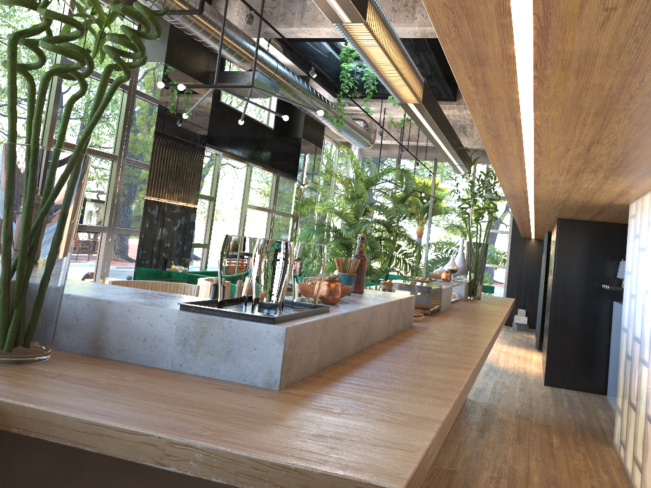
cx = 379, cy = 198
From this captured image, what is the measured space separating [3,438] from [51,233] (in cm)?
66

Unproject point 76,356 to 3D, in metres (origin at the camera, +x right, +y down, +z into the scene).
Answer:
(-0.79, 0.41, 1.48)

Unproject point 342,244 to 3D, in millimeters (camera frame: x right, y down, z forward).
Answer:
(-663, 828, 10133)

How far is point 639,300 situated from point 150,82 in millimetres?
5505

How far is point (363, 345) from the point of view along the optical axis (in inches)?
79.9

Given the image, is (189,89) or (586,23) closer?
(586,23)

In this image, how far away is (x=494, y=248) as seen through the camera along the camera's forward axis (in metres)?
13.3

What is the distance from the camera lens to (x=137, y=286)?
293 centimetres

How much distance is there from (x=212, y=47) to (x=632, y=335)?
5.23m

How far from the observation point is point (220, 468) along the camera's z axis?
3.12 ft

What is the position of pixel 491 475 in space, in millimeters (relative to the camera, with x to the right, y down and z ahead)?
(750, 1841, 3752)

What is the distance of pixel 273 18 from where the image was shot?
22.9 feet

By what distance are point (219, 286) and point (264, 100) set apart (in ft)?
27.7

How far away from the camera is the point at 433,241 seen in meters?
13.7

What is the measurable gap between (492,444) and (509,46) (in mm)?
3671

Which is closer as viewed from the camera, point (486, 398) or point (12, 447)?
point (12, 447)

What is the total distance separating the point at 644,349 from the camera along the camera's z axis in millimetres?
3769

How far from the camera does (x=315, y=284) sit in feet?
5.57

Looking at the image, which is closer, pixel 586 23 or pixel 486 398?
pixel 586 23

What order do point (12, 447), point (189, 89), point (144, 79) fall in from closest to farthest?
point (12, 447)
point (144, 79)
point (189, 89)

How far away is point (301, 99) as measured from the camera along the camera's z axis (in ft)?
28.3

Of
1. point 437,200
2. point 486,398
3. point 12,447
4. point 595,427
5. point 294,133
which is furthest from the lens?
point 437,200

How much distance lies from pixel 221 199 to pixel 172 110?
2249 millimetres
